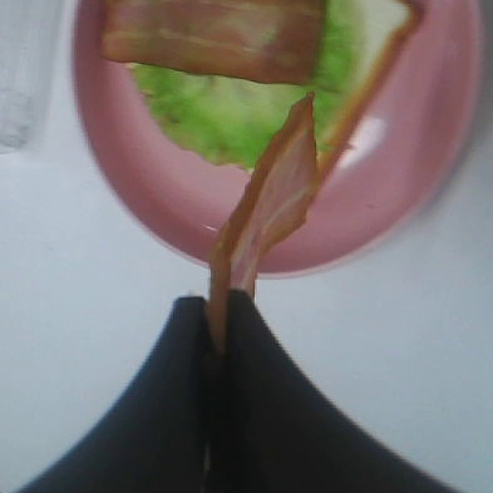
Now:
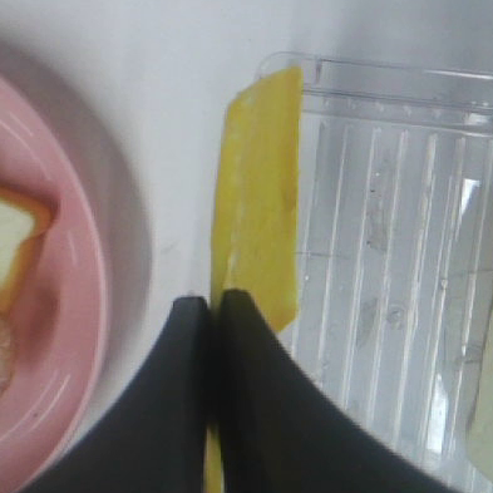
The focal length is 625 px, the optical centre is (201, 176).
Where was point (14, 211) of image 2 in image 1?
[391, 2]
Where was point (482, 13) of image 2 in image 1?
out of view
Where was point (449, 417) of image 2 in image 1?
out of view
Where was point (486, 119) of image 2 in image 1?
out of view
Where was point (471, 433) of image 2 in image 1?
out of view
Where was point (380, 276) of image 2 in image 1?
out of view
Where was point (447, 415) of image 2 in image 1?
out of view
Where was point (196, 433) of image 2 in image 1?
on the gripper
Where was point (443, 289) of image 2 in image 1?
out of view
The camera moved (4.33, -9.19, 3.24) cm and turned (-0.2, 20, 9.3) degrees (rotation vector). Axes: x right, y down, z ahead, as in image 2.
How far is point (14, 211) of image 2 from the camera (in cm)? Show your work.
In image 1: (391, 2)
Lens distortion: small
With the camera's turn undone = (391, 2) rotated by (0.2, -20, -9.3) degrees = (139, -4)
Parallax in y = -4 - 211 = -215 px
Pixels from centre = -4 - 176 = -180 px
Depth = (focal length * move down - pixels from centre * move ahead) / parallax = (625 * (-9.19) - (-180) * 3.24) / (-215) = (-5743.75 - (-583.2)) / (-215) = -5160.55 / (-215) = 24.0 cm
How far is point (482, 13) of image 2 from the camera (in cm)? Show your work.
In image 1: out of view, so can't triangulate
Depth ≈ 23.5 cm
